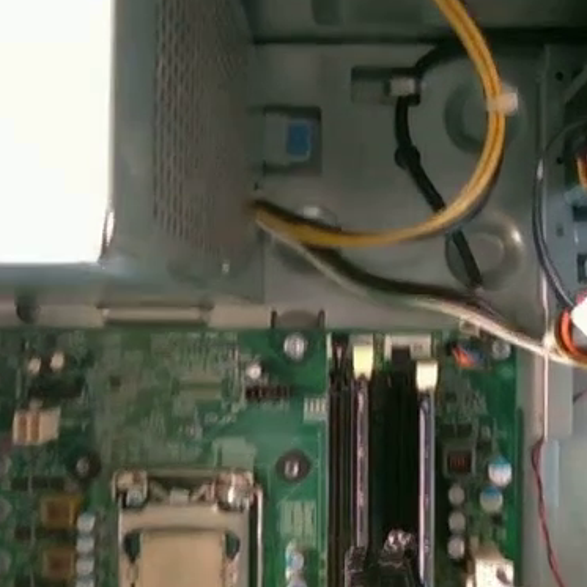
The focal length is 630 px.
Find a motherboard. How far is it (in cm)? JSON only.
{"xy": [74, 496], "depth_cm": 22.1}
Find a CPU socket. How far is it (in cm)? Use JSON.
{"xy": [189, 539], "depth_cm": 21.8}
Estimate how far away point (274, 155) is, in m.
0.234
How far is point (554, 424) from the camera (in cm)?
22.8
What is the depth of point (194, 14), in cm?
12.8
